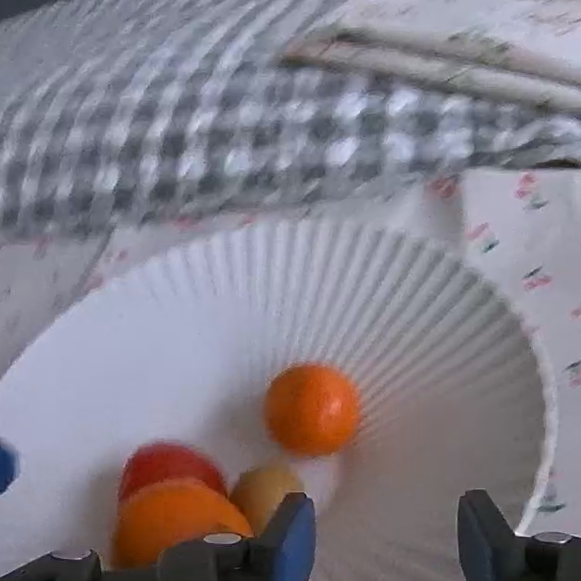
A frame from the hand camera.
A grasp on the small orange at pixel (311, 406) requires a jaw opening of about 33 mm.
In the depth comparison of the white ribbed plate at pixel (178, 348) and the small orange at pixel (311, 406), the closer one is the small orange.
